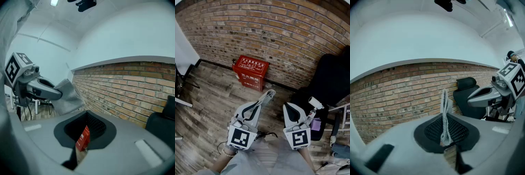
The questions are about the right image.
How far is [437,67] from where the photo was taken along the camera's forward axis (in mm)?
701

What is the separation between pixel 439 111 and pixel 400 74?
672 millimetres

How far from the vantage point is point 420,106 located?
0.603 meters

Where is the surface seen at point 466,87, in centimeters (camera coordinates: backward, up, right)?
(-64.5, 0.8, 38.1)

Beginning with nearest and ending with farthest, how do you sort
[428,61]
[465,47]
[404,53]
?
[404,53], [428,61], [465,47]

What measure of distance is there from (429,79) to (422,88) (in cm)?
14.1

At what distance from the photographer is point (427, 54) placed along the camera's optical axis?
0.526 metres

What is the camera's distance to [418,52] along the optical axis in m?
0.499

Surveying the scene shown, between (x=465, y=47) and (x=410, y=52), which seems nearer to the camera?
(x=410, y=52)

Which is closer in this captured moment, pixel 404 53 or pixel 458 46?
pixel 404 53

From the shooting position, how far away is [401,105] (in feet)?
1.796

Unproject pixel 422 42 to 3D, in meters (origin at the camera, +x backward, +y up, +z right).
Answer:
(-0.511, 0.527, -0.186)

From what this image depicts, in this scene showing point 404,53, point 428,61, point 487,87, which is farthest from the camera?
point 428,61

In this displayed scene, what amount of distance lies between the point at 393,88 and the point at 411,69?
0.318 m

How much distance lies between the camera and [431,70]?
67.5cm

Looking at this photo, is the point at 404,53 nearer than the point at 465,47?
Yes

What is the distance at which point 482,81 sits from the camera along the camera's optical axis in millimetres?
971

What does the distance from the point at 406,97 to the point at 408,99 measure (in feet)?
0.104

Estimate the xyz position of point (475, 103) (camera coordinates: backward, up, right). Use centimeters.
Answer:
(-13.2, -5.0, 11.3)

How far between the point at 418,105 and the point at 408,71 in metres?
0.420

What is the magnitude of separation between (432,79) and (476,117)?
79.8cm

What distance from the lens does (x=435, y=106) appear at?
65.0 centimetres

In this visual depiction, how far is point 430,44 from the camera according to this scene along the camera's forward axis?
0.538 meters
